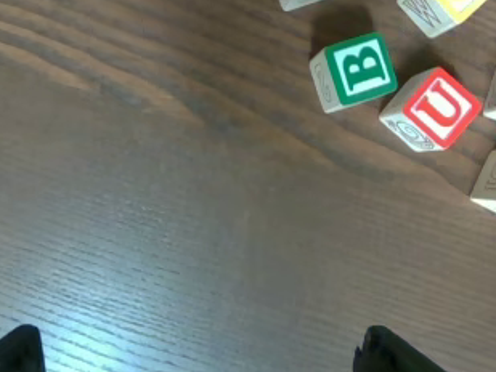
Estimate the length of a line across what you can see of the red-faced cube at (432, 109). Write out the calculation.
True size ≈ 3.9 cm
Edge pixels: (404, 142), (457, 81)
Size in the image = √((457 − 404)² + (142 − 81)²) = 81 px
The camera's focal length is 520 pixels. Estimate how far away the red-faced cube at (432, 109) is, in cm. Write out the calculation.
Distance from the camera = focal length × true size ÷ size in the image = 520 × 3.9 ÷ 81 = 25.0 cm
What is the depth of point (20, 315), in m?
0.276
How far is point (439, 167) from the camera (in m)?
0.283
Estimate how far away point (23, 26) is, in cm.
27.6
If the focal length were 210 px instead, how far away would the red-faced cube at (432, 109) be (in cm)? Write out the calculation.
Distance from the camera = focal length × true size ÷ size in the image = 210 × 3.9 ÷ 81 = 10.1 cm
